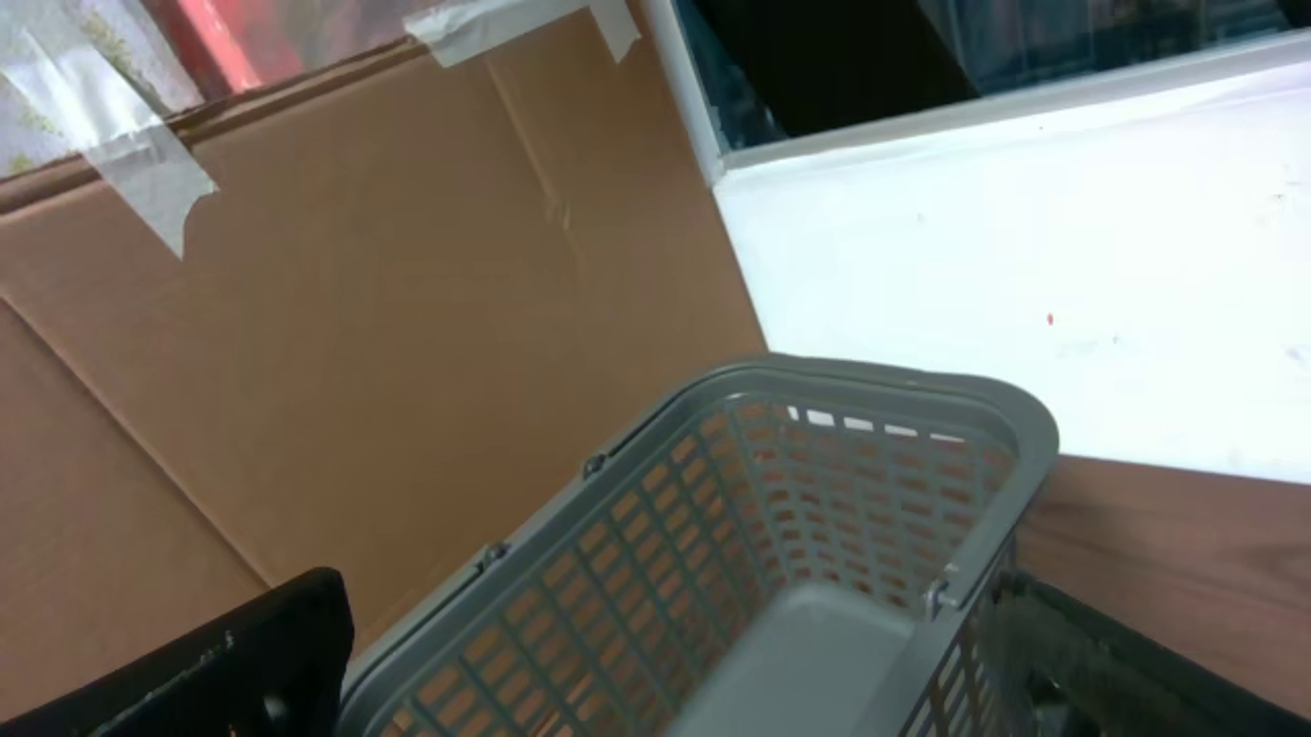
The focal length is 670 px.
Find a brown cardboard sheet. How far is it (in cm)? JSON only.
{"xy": [453, 287], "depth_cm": 57.1}
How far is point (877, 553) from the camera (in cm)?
55.8
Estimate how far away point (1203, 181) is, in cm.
51.4
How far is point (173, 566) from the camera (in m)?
0.441
